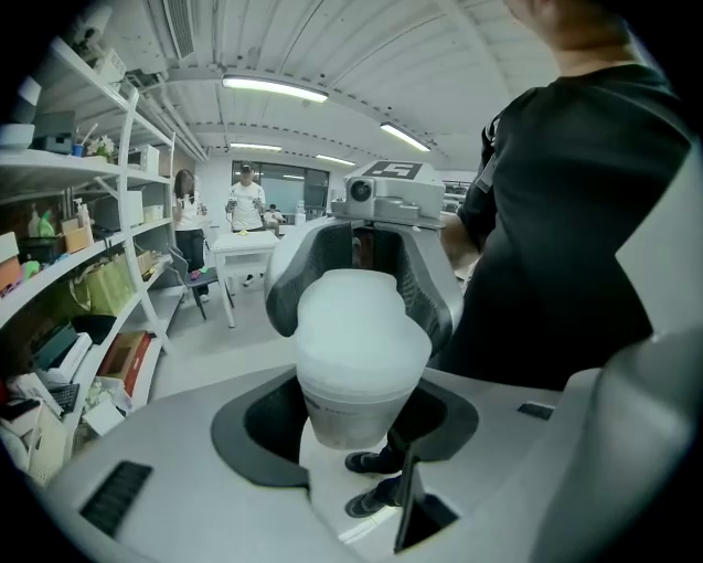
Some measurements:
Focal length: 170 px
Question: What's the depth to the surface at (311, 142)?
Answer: ~3.18 metres.

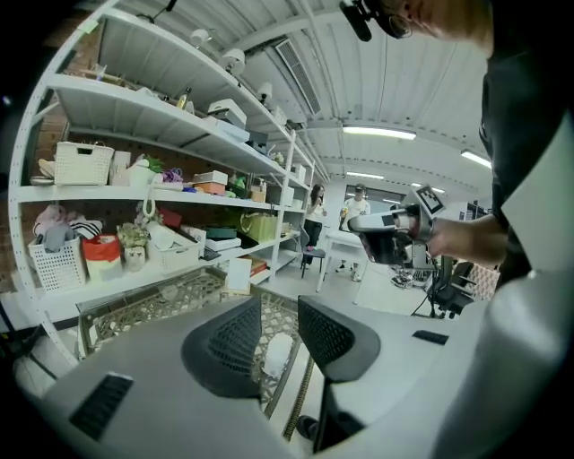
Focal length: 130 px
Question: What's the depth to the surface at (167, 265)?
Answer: ~0.54 metres.

